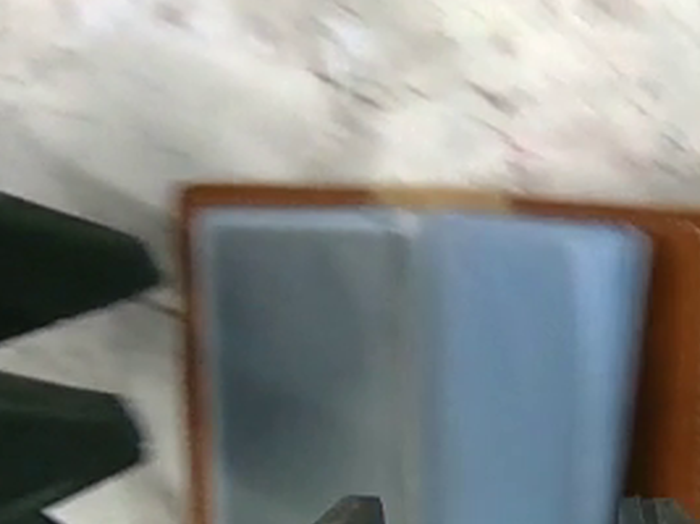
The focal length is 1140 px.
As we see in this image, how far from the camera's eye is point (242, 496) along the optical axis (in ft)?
0.896

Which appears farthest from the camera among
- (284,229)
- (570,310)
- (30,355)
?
(30,355)

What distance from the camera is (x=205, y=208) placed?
0.899 feet

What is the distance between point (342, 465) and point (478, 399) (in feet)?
0.174

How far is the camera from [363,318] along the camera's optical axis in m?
0.246

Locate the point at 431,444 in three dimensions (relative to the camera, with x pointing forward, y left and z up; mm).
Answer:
(232, -17, -37)

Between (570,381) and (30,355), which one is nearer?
(570,381)

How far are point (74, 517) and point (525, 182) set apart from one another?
17.6 cm

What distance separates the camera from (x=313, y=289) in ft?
0.833

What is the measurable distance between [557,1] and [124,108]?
0.413 ft

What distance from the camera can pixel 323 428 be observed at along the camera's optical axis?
0.256m

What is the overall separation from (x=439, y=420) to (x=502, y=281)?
0.040m

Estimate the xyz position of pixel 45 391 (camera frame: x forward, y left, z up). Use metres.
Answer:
(0.212, 0.053, -0.024)

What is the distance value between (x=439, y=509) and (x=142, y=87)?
133 millimetres

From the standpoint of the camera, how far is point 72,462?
0.214m

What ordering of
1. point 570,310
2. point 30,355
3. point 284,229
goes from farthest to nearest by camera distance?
point 30,355, point 284,229, point 570,310

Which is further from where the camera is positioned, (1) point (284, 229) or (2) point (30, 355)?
(2) point (30, 355)

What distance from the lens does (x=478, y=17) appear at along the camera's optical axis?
0.235m

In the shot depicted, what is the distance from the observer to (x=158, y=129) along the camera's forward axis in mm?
297

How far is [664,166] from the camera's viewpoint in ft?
0.690

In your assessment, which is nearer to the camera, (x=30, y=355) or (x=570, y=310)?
(x=570, y=310)

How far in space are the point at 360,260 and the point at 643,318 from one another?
0.079m

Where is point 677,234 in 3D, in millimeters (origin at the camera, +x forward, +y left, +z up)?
(177, -52, 5)
